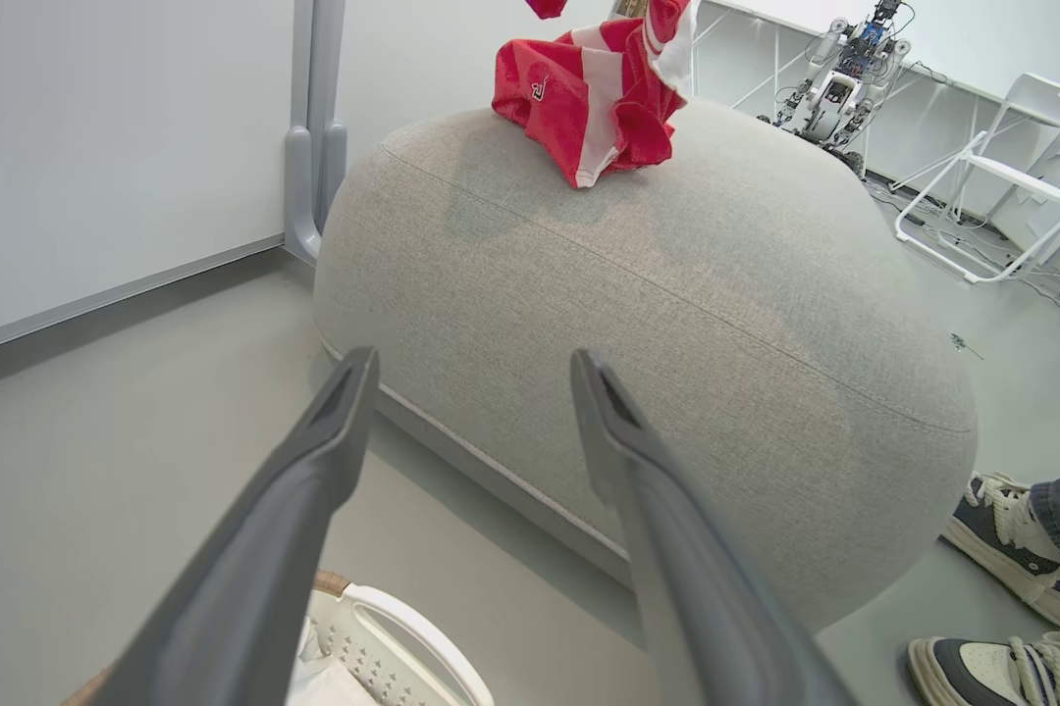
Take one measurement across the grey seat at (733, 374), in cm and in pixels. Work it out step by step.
Physical size ≈ 50.8 cm
Edge pixels: (388, 136), (946, 521)
Apparent size = √((946 - 388)² + (521 - 136)²) = 678 px
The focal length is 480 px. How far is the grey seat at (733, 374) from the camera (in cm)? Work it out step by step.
Distance from the camera = focal length × physical size / apparent size = 480 × 50.8 / 678 = 36.0 cm
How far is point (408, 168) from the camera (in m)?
0.41
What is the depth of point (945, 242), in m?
2.70
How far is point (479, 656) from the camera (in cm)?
42.1
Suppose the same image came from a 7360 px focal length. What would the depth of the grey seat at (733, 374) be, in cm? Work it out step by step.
Distance from the camera = focal length × physical size / apparent size = 7360 × 50.8 / 678 = 551.5 cm
